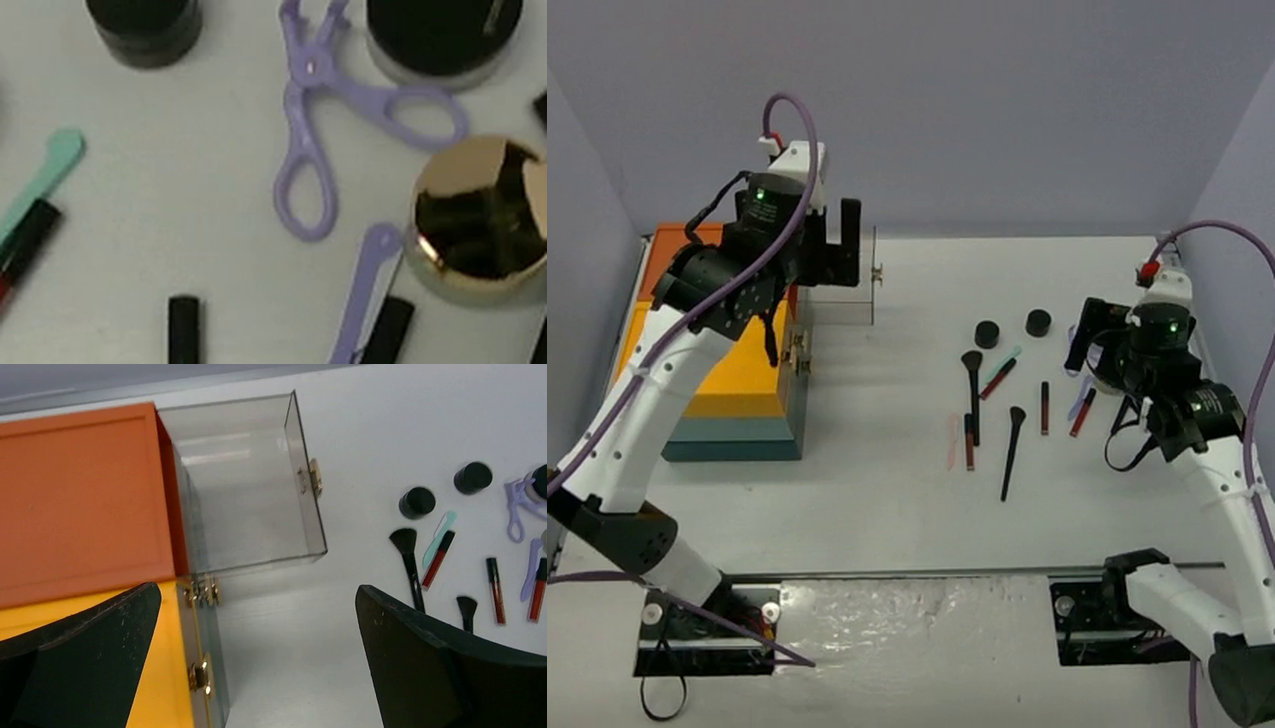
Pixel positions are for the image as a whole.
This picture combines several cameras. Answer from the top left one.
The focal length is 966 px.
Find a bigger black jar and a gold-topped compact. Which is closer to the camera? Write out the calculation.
Bigger black jar: pixel (445, 3), depth ≈ 38.4 cm
Gold-topped compact: pixel (489, 216), depth ≈ 34.7 cm
Depths: 34.7 < 38.4
Answer: gold-topped compact
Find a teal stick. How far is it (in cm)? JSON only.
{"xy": [61, 152], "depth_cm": 41.6}
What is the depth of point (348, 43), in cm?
41.2
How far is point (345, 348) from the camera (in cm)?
38.6
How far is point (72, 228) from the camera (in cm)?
41.3
